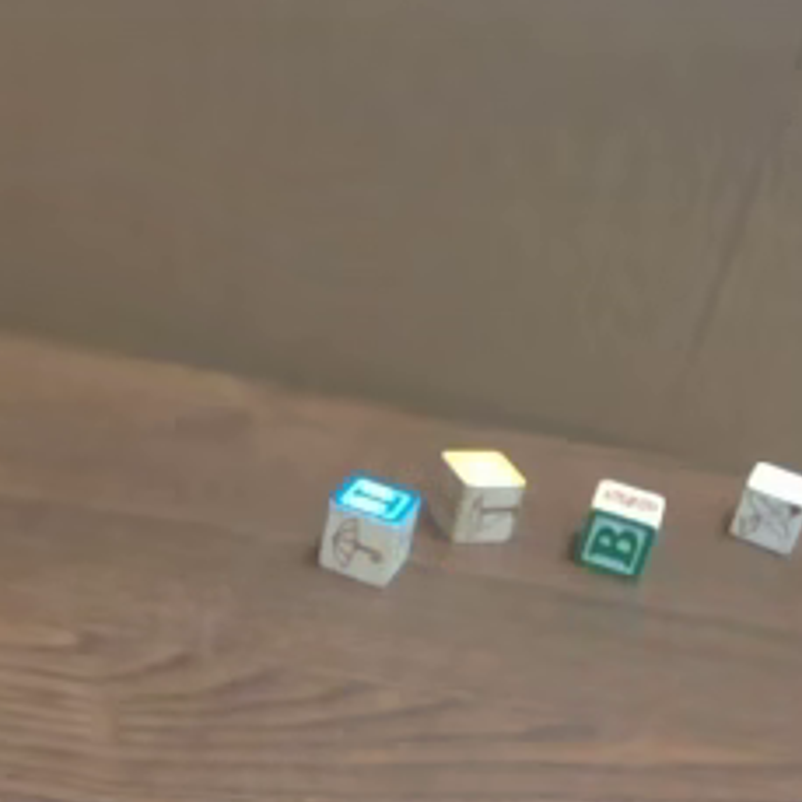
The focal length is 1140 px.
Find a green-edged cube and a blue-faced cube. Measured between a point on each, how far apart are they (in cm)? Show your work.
Green-edged cube: pixel (628, 509), depth ~ 49.5 cm
Blue-faced cube: pixel (369, 509), depth ~ 45.3 cm
Difference across the image ~ 11.3 cm
Depth difference = 49.5 - 45.3 = 4.2 cm
Distance = sqrt(difference across the image**2 + depth difference**2) = sqrt(11.3**2 + 4.2**2) = 12.1 cm
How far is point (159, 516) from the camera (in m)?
0.482
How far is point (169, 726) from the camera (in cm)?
37.0
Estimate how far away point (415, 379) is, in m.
0.634
